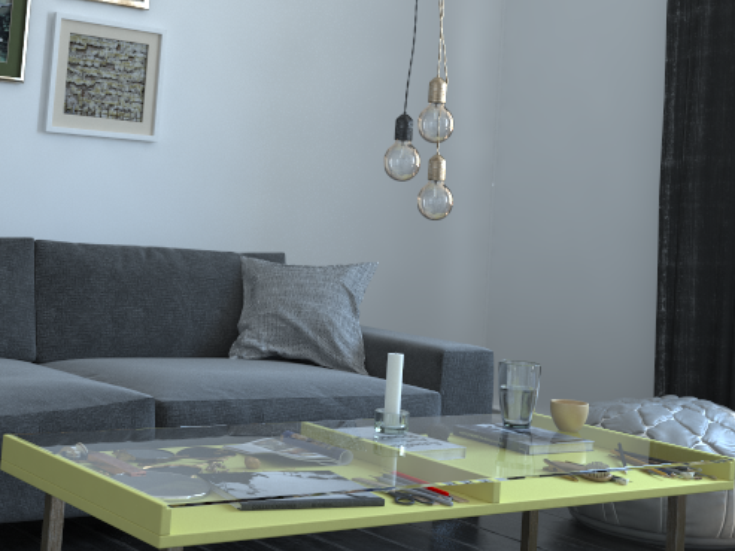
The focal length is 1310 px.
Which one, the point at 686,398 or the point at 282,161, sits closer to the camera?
the point at 686,398

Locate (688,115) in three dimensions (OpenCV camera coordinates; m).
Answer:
(1.13, -0.57, 4.67)

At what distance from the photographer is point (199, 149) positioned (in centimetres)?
473

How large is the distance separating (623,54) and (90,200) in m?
2.14

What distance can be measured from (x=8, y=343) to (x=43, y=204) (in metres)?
0.66

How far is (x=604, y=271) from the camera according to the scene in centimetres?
517

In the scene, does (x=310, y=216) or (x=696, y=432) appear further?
(x=310, y=216)

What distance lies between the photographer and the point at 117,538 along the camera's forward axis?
135 inches

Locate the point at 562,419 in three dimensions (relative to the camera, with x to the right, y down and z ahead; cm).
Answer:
(44, 32, 308)

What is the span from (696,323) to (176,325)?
180 centimetres

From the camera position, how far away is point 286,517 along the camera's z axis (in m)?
2.22

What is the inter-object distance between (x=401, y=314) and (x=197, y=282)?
130 cm

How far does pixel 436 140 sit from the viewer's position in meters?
2.62

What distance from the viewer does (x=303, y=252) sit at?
5.06 m

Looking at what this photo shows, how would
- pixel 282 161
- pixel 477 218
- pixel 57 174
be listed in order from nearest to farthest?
pixel 57 174 → pixel 282 161 → pixel 477 218

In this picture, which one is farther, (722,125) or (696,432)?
(722,125)

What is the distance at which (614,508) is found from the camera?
385 centimetres

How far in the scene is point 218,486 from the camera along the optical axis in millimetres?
9248

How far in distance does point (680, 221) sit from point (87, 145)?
82.2 inches

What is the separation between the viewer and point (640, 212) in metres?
5.04

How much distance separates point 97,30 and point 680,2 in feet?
6.86

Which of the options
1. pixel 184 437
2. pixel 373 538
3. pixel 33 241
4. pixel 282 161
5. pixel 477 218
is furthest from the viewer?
pixel 184 437

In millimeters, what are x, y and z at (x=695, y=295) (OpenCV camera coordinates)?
(1132, 62, 4649)
